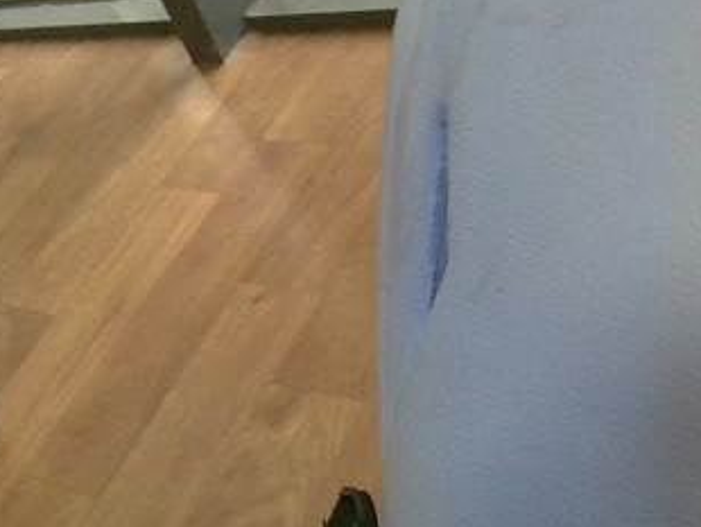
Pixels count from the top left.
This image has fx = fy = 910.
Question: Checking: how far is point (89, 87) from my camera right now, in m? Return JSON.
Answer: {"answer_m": 1.398}

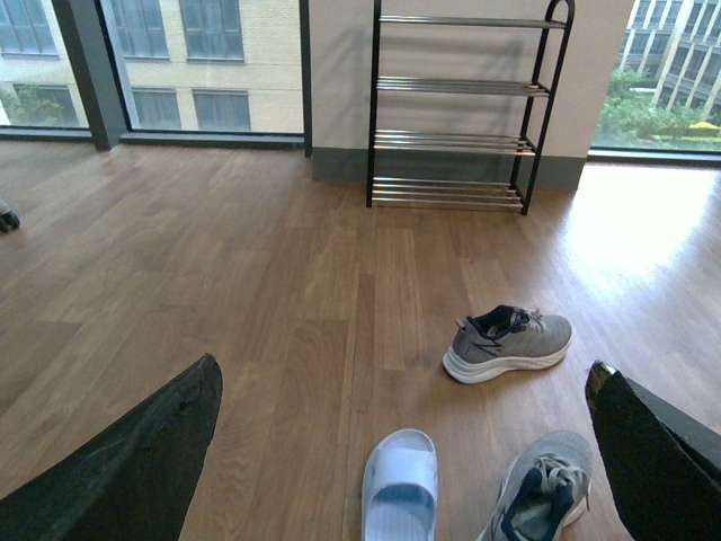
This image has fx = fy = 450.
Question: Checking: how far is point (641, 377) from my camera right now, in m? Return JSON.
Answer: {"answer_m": 0.804}

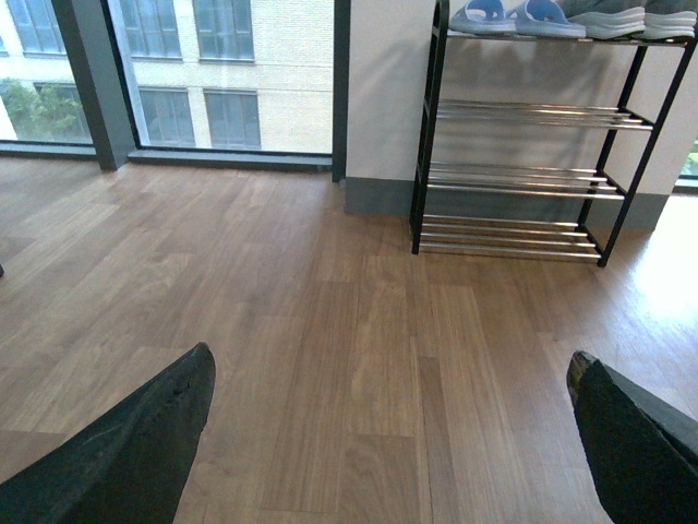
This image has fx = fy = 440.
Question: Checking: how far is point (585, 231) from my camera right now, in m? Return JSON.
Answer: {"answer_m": 1.250}

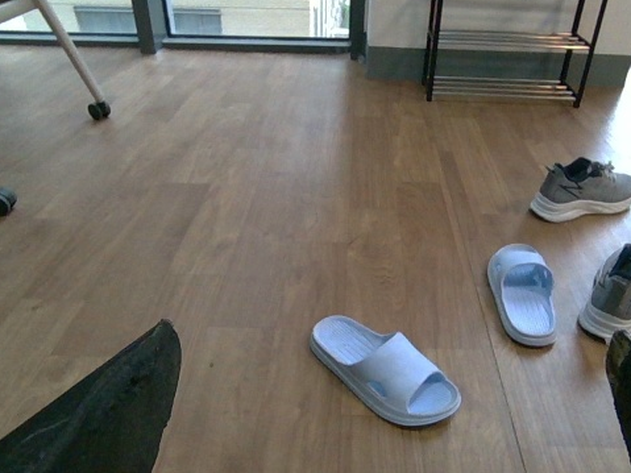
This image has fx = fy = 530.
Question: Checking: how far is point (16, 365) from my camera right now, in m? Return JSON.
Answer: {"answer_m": 0.758}

